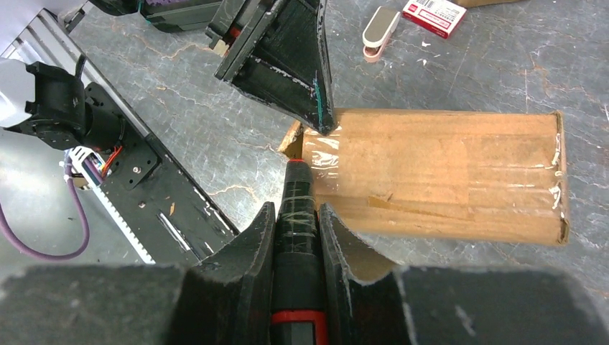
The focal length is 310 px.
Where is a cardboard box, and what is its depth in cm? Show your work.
Pixel: (426, 172)
Opposite edges: (423, 236), (425, 111)
Apparent size = sqrt((425 - 423)^2 + (236 - 111)^2) = 125 px
Actual size: about 8.2 cm
Distance = focal length * actual size / apparent size = 310 * 8.2 / 125 = 20.3 cm
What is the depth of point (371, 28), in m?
0.385
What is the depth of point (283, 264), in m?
0.110
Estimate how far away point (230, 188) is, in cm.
43.5
